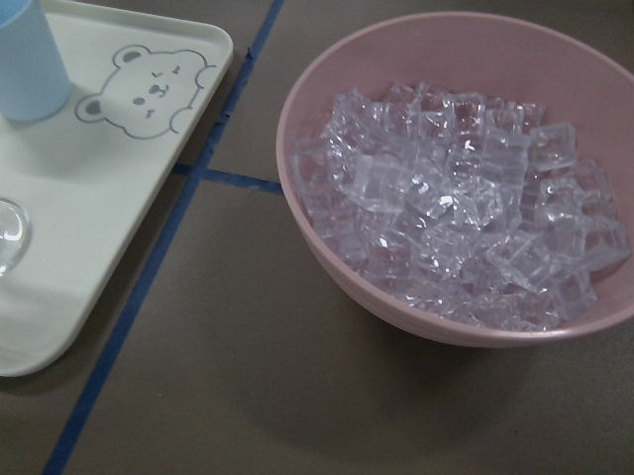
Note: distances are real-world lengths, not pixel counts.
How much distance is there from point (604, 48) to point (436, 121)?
0.776 feet

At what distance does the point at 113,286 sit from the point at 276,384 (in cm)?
12.0

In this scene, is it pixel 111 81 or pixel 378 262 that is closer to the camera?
pixel 378 262

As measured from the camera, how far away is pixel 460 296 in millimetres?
218

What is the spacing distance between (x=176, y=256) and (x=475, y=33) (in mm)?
232

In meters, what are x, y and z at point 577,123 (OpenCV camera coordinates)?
(0.156, -0.070, 0.276)

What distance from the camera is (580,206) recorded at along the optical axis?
24.8 centimetres

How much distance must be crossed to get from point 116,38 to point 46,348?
0.28 metres

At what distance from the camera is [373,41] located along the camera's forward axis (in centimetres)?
27.1

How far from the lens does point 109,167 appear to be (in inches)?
13.03

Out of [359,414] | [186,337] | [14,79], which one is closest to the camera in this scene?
[359,414]

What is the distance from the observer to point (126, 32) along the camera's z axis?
1.330 feet

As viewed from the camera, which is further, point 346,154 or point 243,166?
point 243,166

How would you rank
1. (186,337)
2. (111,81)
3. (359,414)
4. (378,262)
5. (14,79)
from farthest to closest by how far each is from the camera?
(111,81) > (14,79) > (186,337) > (359,414) > (378,262)

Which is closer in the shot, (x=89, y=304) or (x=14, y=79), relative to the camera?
(x=89, y=304)

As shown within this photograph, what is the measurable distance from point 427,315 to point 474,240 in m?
0.07

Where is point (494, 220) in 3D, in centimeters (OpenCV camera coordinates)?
(9.2, -1.0, 23.8)

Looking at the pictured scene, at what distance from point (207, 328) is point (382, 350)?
0.10 metres

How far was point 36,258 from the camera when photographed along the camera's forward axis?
29.5 centimetres

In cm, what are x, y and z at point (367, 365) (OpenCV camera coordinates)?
(2.8, 7.2, 26.3)

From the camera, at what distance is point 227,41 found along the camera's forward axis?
1.266ft

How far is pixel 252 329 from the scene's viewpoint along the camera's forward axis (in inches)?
10.76

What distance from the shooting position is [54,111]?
0.36m
